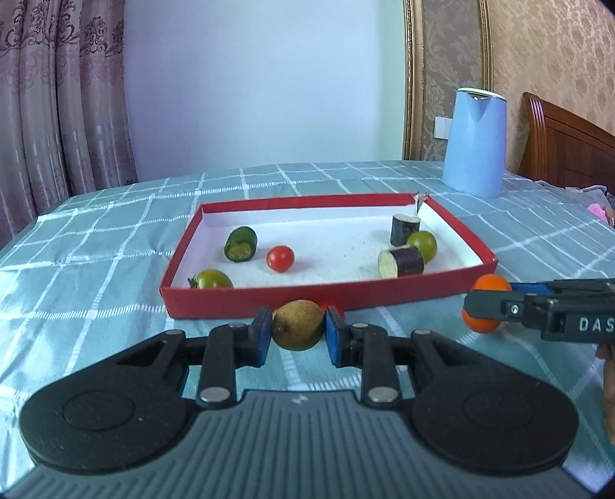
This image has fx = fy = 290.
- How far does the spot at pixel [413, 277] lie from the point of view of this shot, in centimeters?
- 22.2 cm.
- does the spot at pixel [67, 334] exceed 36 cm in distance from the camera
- No.
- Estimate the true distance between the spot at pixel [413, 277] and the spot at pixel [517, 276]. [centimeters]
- 16.8 cm.
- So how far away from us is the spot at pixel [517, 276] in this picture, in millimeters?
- 264 mm.
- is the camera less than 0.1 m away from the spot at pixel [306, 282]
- No.
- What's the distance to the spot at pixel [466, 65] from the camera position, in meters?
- 0.851 m.
